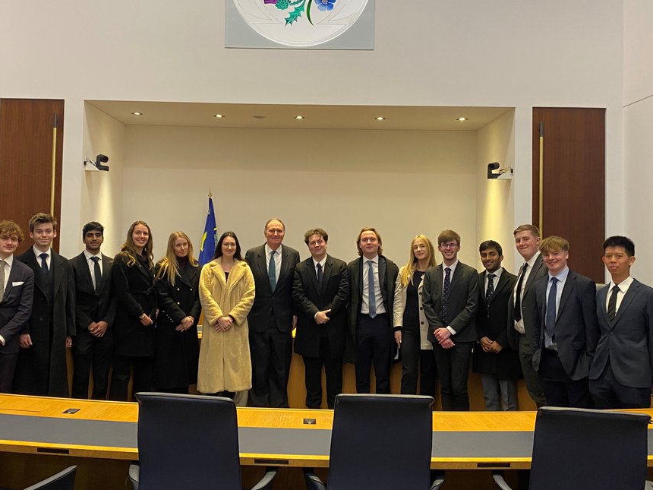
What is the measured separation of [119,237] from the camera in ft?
25.6

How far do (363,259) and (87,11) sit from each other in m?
3.81

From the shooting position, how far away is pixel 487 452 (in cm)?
271

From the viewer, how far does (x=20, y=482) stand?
3.06 m

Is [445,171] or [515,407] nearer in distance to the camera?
[515,407]

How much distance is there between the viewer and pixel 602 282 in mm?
6481

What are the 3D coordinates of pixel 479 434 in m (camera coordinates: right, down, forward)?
(0.68, 0.85, 2.98)

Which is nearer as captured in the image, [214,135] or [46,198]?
[46,198]

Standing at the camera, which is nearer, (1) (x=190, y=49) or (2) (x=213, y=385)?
(2) (x=213, y=385)

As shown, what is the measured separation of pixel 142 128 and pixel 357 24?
3022 millimetres

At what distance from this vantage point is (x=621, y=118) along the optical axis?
6.45m

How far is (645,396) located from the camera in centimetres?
365

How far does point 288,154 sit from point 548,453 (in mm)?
5873

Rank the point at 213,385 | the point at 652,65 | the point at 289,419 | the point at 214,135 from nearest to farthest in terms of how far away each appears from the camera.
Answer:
the point at 289,419
the point at 213,385
the point at 652,65
the point at 214,135

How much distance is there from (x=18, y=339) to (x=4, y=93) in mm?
3076

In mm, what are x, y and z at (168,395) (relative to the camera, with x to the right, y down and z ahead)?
(-564, 533, 2275)

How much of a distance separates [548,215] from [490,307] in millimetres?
1987

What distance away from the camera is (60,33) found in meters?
6.20

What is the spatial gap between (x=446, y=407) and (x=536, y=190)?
8.72 ft

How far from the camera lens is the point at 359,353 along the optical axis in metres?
5.05

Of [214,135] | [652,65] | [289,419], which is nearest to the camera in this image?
[289,419]

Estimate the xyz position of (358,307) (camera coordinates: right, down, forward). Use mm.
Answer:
(242, 483, 5056)

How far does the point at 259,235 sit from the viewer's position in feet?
25.6
